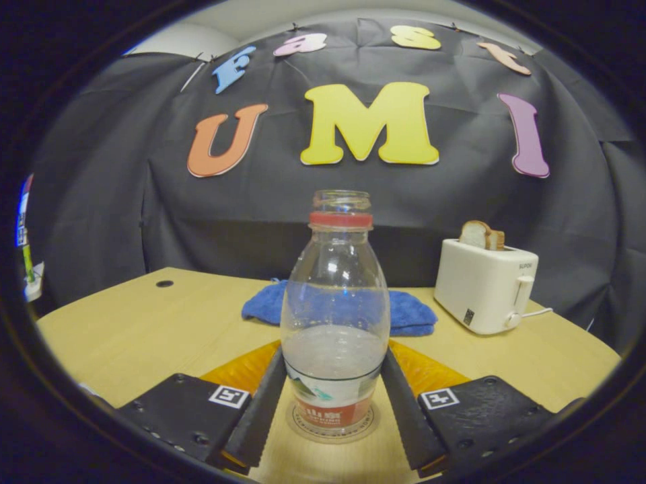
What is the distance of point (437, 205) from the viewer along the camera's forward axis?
45.5 centimetres

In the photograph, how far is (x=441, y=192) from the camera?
0.446 meters

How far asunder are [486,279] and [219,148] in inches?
33.73

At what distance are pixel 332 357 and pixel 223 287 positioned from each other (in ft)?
1.677

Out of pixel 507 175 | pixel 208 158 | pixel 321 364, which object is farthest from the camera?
pixel 208 158

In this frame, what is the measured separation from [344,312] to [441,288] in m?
0.442

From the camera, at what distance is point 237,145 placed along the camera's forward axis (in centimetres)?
60.7

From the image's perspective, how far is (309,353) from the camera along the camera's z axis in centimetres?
9.2

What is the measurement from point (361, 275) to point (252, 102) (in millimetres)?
833

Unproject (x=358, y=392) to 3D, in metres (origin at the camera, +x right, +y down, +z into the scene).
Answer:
(0.019, 0.099, 0.094)

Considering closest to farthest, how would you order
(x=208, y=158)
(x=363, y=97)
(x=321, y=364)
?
(x=321, y=364), (x=363, y=97), (x=208, y=158)

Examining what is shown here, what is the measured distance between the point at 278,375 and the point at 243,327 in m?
0.264

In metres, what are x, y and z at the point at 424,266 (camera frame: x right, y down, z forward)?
(0.259, 0.071, 0.502)

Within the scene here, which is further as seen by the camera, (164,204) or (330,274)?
(164,204)

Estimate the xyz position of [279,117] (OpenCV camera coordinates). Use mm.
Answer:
(-145, -445, 565)

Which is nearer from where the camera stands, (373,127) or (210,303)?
(210,303)

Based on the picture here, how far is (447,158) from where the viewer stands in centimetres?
42.7

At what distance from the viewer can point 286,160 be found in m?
0.559

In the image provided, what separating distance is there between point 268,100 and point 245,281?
0.688 meters

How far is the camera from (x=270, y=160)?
572 millimetres

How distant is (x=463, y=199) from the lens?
43.2cm

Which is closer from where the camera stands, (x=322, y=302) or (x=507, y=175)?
(x=322, y=302)

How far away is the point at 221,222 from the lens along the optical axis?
621 mm
